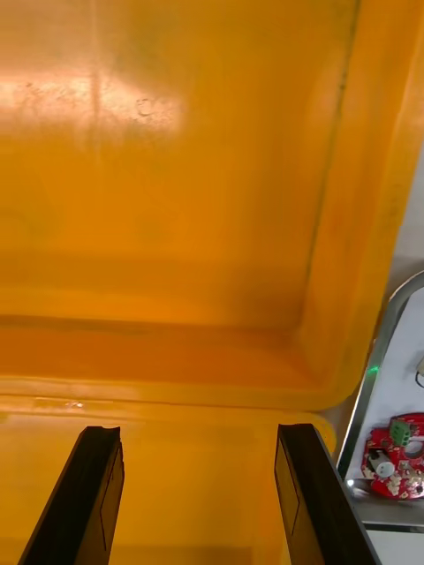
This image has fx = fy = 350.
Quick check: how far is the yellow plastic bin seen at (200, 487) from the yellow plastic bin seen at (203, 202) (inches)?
10.7 in
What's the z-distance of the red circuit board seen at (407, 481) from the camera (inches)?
12.4 in
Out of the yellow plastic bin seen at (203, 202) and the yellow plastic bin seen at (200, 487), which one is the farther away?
the yellow plastic bin seen at (200, 487)
